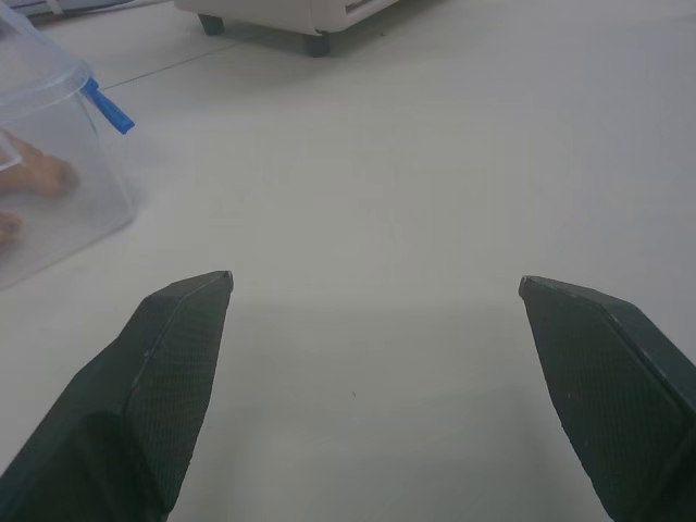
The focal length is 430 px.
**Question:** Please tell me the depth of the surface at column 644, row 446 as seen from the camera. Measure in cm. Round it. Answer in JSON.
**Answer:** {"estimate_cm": 6}

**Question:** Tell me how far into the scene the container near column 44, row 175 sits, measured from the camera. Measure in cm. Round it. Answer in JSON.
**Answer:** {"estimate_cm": 16}

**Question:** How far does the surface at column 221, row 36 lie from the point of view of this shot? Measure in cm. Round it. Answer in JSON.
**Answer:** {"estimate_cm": 37}

